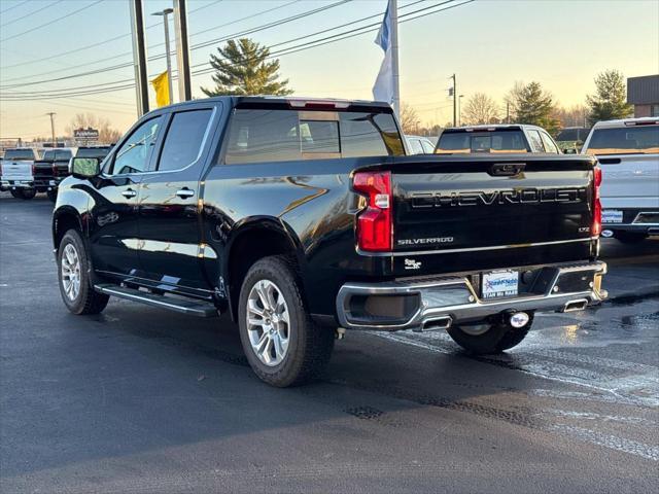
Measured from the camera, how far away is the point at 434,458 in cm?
416

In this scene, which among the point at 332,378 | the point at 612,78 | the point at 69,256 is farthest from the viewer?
the point at 612,78

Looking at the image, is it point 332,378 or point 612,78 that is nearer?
point 332,378

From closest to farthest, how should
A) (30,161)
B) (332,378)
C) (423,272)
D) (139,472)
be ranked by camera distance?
(139,472), (423,272), (332,378), (30,161)

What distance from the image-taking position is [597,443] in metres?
4.35

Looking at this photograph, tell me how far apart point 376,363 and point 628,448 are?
7.34ft

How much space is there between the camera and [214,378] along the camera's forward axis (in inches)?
225

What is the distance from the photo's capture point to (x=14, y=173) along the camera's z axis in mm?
32906

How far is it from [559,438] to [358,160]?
2007mm

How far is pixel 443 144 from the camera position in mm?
16500

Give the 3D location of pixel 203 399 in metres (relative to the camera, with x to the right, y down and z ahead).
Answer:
(-0.85, 1.03, 5.21)

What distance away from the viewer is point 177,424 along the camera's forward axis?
4723 millimetres

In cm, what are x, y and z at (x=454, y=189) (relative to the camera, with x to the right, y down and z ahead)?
(78, -36, 481)

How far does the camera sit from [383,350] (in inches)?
256

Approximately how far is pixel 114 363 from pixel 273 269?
177cm

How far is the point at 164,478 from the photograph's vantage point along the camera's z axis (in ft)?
13.0

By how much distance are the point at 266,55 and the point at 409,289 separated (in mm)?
62483

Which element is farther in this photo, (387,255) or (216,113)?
(216,113)

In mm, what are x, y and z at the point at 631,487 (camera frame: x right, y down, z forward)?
(1478, 1176, 3773)

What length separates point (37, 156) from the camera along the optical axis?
114ft

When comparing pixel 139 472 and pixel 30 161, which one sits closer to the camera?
pixel 139 472

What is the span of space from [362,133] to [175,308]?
225cm

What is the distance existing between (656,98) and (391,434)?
180 ft
